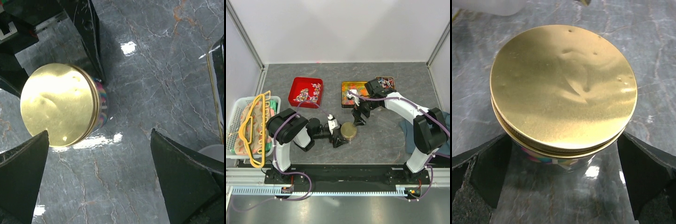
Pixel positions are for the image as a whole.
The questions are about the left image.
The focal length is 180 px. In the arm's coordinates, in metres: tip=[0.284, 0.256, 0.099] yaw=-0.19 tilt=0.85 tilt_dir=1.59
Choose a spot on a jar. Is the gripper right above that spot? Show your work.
Jar: at (63, 109)
Spot straight below the gripper: (116, 125)
Error right in the picture: about -0.039 m
Error up in the picture: about 0.023 m
Picture right, in the arm's axes = (cos(yaw), sin(yaw)) = (cos(-0.19), sin(-0.19)) = (0.982, -0.189)
Picture up, in the arm's axes = (-sin(yaw), cos(yaw)) = (0.189, 0.982)
Move = error right * picture right + error up * picture up = -0.039 * (0.982, -0.189) + 0.023 * (0.189, 0.982) = (-0.034, 0.030) m
Goal = tip + move = (0.284, 0.256) + (-0.034, 0.030) = (0.250, 0.286) m
Distance to move = sqrt((-0.034)^2 + 0.030^2) = 0.045 m
Lined up (within 0.02 m)? 0.045 >= 0.02, so no
